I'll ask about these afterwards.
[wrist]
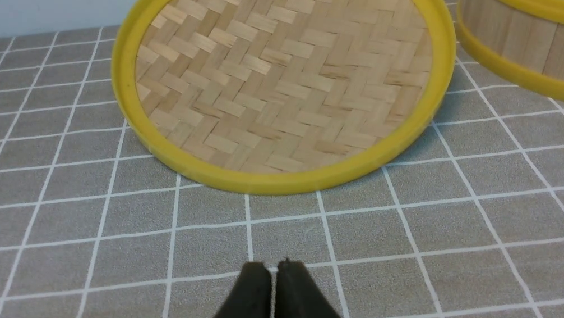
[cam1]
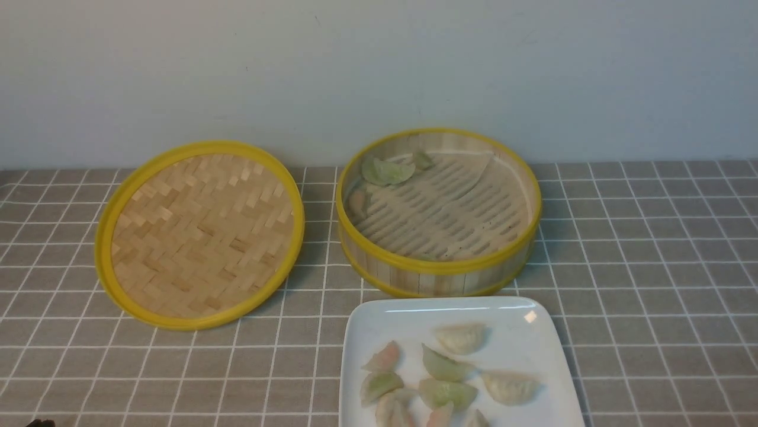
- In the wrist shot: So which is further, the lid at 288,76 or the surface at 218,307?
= lid at 288,76
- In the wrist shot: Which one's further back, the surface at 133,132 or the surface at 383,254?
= surface at 133,132
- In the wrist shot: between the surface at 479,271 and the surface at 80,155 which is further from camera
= surface at 80,155
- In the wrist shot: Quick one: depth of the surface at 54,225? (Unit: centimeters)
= 31.7
